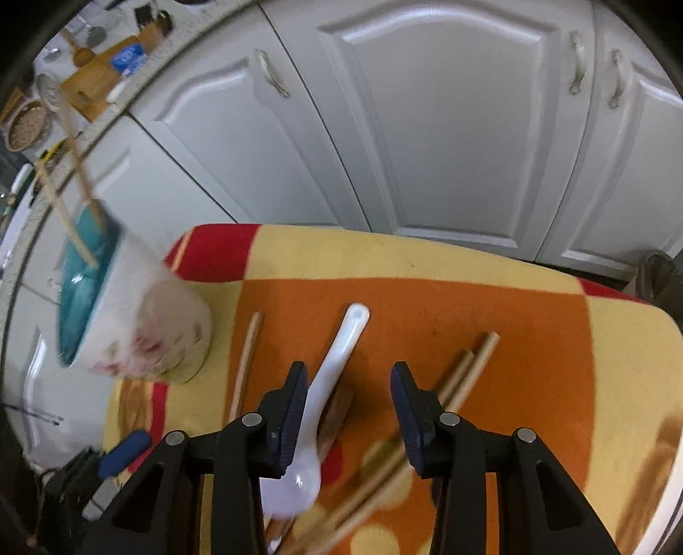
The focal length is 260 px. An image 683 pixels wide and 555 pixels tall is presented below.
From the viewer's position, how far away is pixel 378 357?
0.154 metres

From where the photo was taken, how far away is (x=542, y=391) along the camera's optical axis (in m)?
0.112

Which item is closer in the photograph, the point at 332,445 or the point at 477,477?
the point at 477,477

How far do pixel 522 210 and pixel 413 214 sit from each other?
9.84 inches

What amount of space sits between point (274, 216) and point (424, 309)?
67.8cm

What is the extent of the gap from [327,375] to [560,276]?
165mm

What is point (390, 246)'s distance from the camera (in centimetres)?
18.1

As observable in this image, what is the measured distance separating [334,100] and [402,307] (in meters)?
0.375

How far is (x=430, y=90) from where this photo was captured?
270 mm

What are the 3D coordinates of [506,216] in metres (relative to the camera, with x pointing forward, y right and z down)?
(0.461, 0.346, -0.184)

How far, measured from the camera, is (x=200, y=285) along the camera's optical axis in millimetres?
239

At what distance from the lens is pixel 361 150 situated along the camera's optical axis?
427 mm

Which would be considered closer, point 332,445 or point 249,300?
point 332,445

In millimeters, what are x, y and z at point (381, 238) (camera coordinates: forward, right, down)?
(186, 27, -47)

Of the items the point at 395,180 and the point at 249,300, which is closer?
the point at 249,300

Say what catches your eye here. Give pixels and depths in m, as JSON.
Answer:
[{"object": "white spoon", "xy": [324, 384], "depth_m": 0.149}, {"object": "holder", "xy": [132, 311], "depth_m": 0.126}]

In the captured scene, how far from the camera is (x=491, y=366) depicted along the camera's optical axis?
12.9 centimetres

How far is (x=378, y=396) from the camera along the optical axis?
0.474ft
